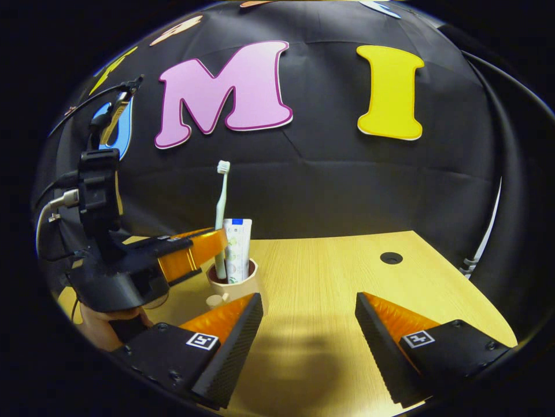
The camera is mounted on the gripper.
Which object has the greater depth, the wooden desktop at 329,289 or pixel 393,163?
pixel 393,163
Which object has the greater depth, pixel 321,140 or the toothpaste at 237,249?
pixel 321,140
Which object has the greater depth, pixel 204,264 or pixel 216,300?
pixel 204,264
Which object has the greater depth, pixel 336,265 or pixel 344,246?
pixel 344,246
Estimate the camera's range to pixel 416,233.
roughly 18.1 inches
